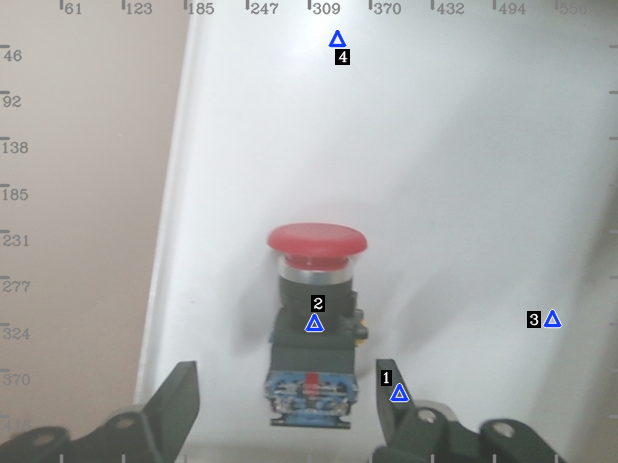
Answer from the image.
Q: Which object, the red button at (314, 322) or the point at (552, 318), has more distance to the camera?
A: the point at (552, 318)
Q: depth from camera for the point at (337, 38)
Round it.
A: 0.16 m
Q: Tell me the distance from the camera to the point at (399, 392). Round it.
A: 0.13 m
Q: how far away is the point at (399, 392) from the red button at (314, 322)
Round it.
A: 0.04 m
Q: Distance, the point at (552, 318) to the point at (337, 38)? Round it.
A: 0.16 m
